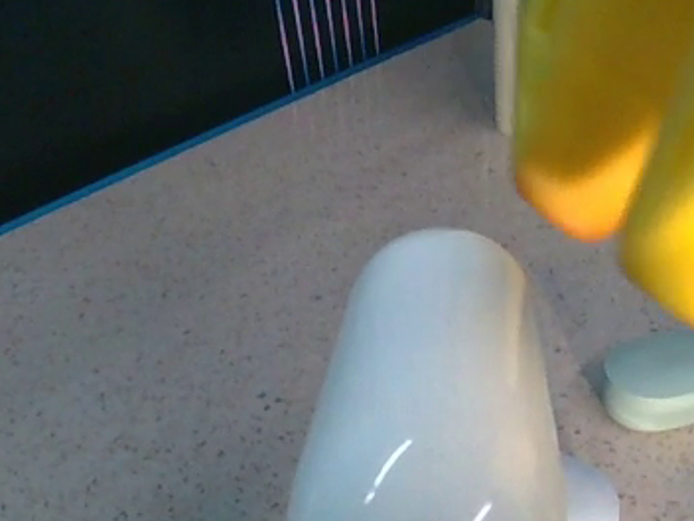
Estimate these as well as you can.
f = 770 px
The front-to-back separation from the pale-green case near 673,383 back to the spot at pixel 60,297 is 5.7 inches.
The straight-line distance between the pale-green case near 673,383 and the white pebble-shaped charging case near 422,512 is 11.4 inches.
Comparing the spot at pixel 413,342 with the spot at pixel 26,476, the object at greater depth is the spot at pixel 26,476.
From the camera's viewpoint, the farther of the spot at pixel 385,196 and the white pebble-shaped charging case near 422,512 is the spot at pixel 385,196.
